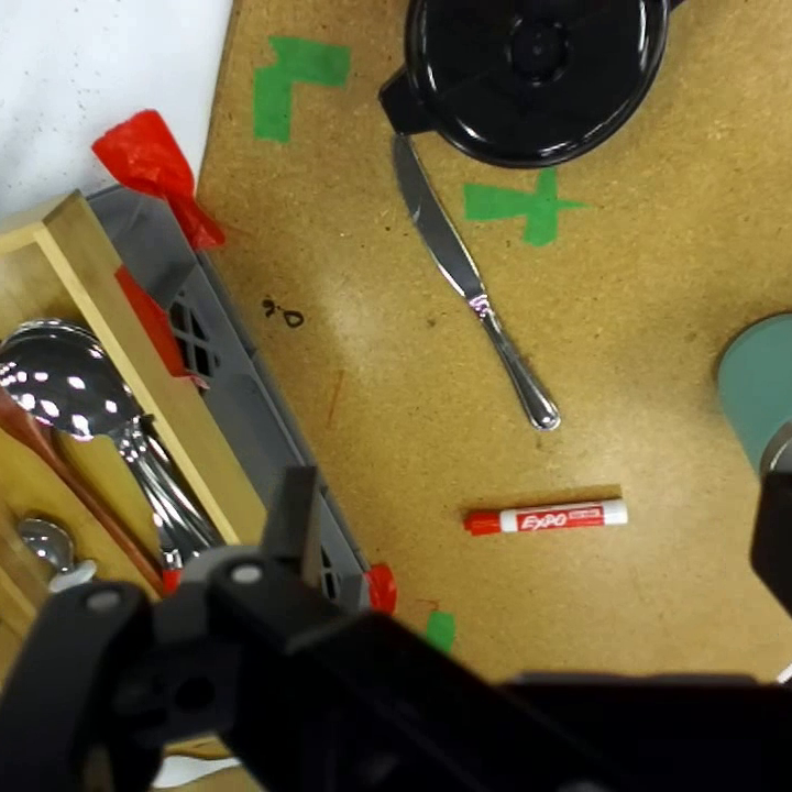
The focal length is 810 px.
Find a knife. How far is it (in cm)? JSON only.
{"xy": [475, 292], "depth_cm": 54.0}
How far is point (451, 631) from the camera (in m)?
0.74
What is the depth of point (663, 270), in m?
0.52
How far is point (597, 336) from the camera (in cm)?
55.4
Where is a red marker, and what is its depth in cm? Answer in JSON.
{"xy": [550, 518], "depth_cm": 63.0}
